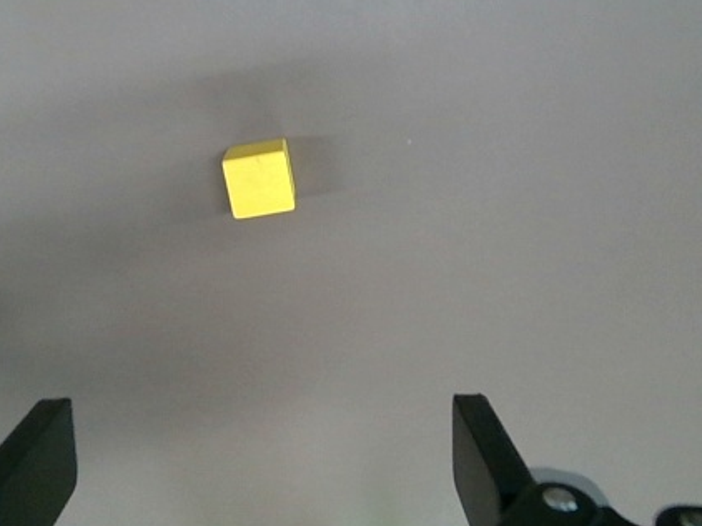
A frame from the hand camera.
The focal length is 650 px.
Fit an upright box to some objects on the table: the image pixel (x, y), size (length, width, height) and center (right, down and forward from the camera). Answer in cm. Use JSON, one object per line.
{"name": "yellow cube", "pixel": [260, 182], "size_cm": [5.1, 5.1, 5.2], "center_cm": [-7.3, -7.1, 51.8]}

